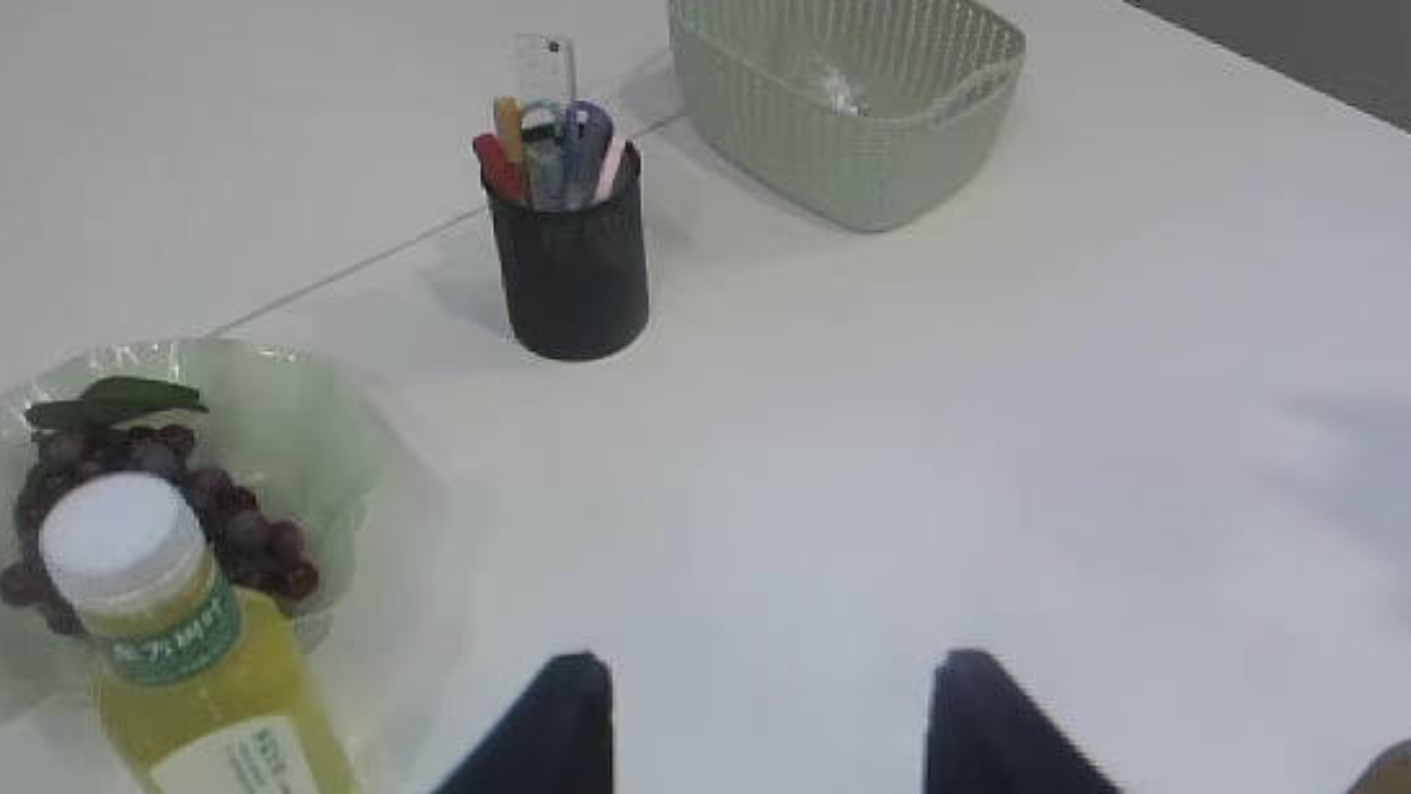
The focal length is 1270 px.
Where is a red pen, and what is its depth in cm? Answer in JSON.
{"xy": [502, 174], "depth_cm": 65.8}
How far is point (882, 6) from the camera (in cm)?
85.5
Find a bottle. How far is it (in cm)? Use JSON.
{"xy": [210, 707], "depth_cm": 40.1}
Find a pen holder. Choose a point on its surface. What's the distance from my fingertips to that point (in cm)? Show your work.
Where the fingertips would meet: pixel (772, 740), depth ≈ 12.0 cm
Pen holder: pixel (572, 265), depth ≈ 66.1 cm
Forward = object depth - fingertip depth = 66.1 - 12.0 = 54.1 cm
Right of the fingertips ≈ -9.4 cm
Down from the fingertips ≈ -10.5 cm
Distance = √(forward² + right² + down²) = √(54.1² + (-9.4)² + (-10.5)²) = 55.9 cm
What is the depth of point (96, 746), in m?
0.54
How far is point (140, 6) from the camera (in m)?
0.96
